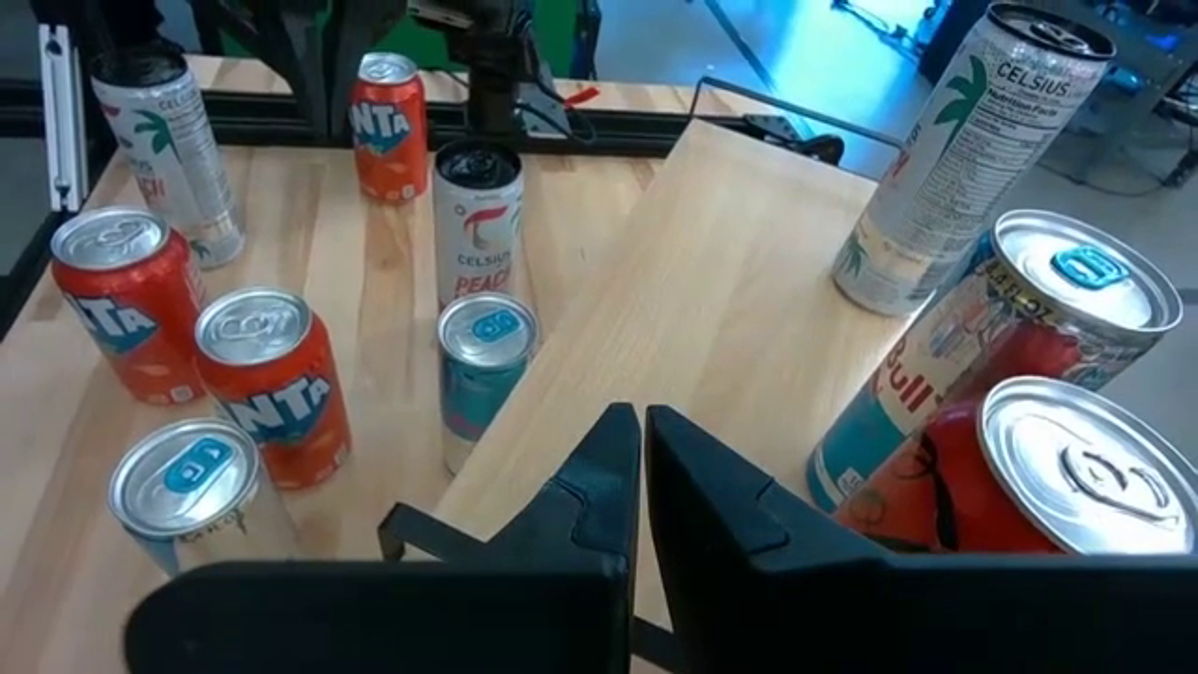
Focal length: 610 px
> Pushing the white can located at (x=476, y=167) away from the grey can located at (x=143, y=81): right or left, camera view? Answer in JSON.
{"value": "right"}
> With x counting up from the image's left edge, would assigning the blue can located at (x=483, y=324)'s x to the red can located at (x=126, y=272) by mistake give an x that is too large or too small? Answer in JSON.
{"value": "too large"}
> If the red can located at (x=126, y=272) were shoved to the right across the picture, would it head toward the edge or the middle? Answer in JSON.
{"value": "the middle"}
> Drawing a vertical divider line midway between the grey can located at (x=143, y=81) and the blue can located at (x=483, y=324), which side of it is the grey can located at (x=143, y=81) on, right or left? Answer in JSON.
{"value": "left"}
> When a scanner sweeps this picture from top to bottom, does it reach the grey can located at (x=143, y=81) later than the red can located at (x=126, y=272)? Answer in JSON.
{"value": "no"}
